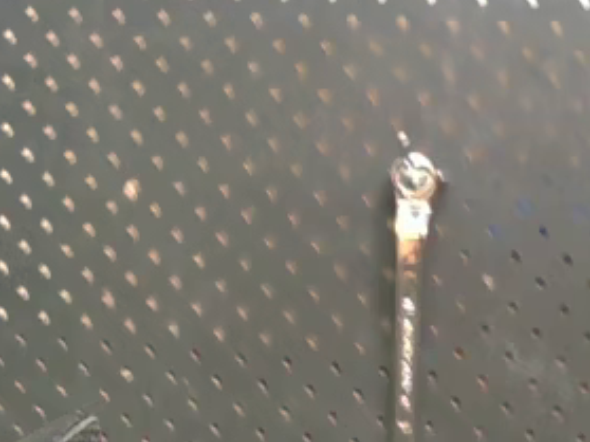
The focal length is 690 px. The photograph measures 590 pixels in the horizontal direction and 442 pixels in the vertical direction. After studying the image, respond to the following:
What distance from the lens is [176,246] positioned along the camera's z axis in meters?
0.390

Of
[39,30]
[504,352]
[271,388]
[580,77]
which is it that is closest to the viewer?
[580,77]

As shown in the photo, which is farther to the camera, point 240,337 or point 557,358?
point 240,337

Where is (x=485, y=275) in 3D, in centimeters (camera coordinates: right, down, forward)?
(9.8, 2.8, 34.1)

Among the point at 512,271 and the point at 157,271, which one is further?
the point at 157,271

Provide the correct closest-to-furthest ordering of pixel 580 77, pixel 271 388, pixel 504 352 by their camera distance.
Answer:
pixel 580 77 < pixel 504 352 < pixel 271 388

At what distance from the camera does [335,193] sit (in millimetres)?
361

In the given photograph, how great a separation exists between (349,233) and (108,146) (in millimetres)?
142

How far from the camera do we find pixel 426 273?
0.350 metres

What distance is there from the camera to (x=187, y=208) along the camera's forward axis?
38.6 cm

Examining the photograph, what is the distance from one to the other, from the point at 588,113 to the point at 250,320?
0.207 m

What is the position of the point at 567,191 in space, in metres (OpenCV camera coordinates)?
(0.136, -0.015, 0.324)

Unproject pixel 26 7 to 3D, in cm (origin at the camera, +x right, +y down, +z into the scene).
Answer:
(-14.4, -11.8, 40.5)

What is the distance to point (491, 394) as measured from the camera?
0.344 metres

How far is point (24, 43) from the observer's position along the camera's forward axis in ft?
1.335

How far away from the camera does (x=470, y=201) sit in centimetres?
34.0

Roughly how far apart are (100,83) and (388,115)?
6.29 inches

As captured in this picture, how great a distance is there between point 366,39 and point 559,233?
0.140m

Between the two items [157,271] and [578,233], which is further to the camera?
[157,271]

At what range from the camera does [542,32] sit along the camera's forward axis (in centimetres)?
32.2

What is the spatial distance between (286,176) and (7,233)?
0.166 m

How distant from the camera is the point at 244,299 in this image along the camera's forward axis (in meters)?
0.380

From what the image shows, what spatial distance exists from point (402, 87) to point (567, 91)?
0.083 meters
